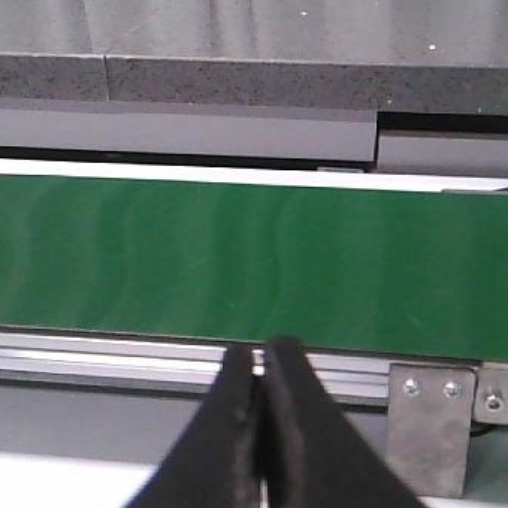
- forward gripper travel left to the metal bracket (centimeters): 15
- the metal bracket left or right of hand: right
